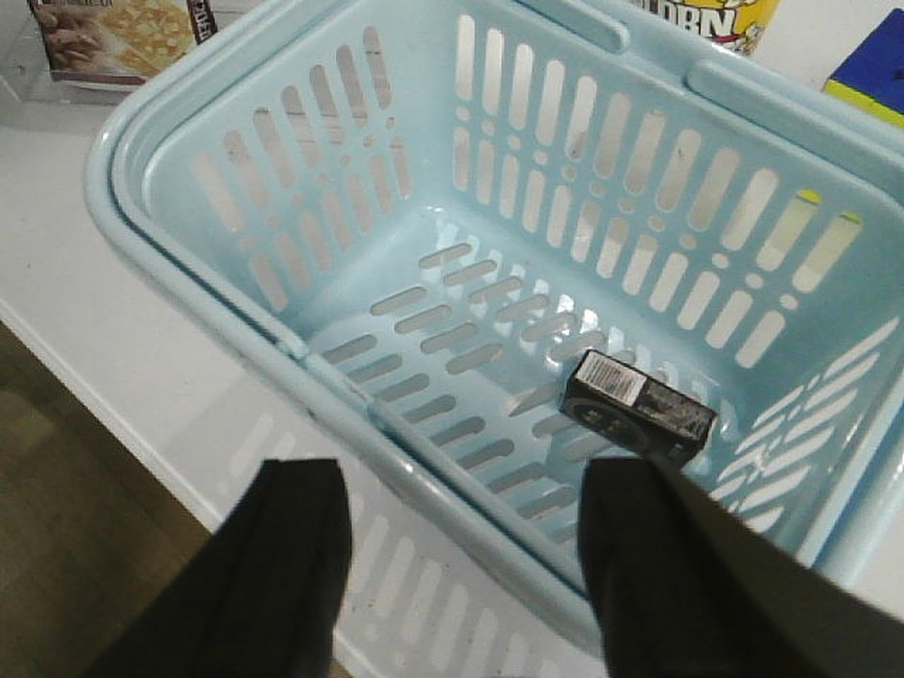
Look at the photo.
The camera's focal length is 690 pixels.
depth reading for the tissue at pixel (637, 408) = 354 millimeters.
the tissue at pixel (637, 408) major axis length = 73 millimeters.
